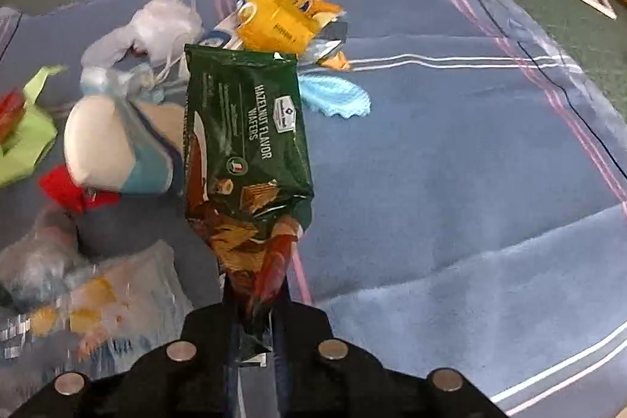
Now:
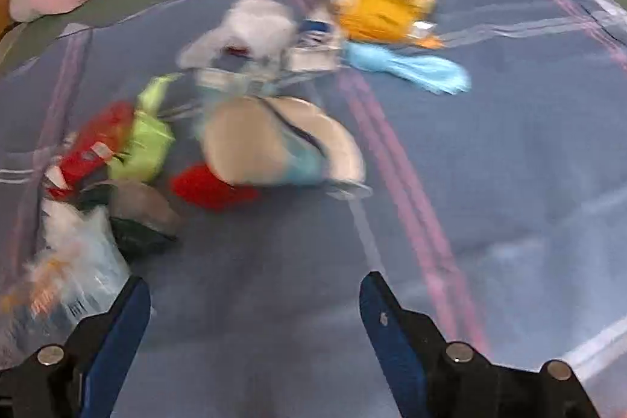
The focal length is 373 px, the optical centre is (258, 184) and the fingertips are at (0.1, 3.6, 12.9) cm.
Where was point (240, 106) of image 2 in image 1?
[98, 105]
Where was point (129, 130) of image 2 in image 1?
[17, 120]
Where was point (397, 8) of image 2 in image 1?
[296, 21]
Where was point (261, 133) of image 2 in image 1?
[112, 135]
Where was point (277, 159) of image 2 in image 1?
[120, 163]
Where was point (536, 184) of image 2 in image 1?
[429, 224]
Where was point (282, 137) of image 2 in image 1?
[136, 142]
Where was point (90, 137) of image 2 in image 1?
out of view
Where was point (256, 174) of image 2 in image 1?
[97, 176]
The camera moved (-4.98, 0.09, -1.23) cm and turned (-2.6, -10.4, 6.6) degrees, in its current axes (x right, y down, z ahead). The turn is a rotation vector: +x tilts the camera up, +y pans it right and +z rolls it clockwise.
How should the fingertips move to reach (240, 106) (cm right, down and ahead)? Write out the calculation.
Same point in image 1: (98, 105)
Lens distortion: too large to triangulate
Depth by eye ≈ 21.0 cm
Right of the camera = (x - centre x) · depth / focal length = (240 - 258) · 21.0 / 373 = -1.0 cm
Down from the camera = (y - centre y) · depth / focal length = (106 - 184) · 21.0 / 373 = -4.4 cm
From the fingertips = (right, down, depth) - fingertips = (-1.0, -4.4, 21.0) - (0.1, 3.6, 12.9) = (-1.1, -8.0, 8.1) cm
If I closed now, would that point be between the fingertips? no
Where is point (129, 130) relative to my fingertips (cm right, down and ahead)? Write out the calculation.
Same point in image 1: (17, 120)
Lens distortion: too large to triangulate
Depth by eye ≈ 30.2 cm
Right of the camera ≈ -11.0 cm
Down from the camera ≈ -4.6 cm
From the fingertips = (right, down, depth) - fingertips = (-11.0, -4.6, 30.2) - (0.1, 3.6, 12.9) = (-11.1, -8.2, 17.3) cm
If I closed now, would that point be between the fingertips? no
